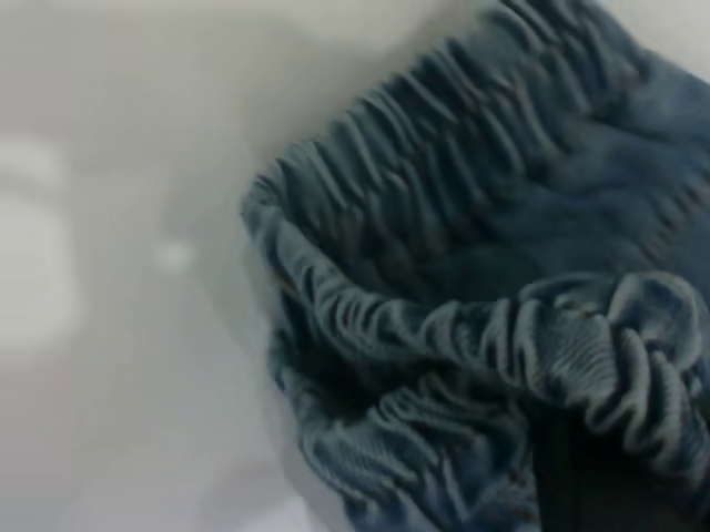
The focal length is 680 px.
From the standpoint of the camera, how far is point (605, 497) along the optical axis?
8.6 cm

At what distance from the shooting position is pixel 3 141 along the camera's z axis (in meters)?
0.18

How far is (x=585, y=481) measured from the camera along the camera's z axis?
0.09 meters

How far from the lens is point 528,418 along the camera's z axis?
0.12m

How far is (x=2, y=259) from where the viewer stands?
0.18 metres

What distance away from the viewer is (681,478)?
0.331ft

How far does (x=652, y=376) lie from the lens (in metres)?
0.11

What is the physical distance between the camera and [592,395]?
0.358ft

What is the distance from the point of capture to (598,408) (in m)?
0.11
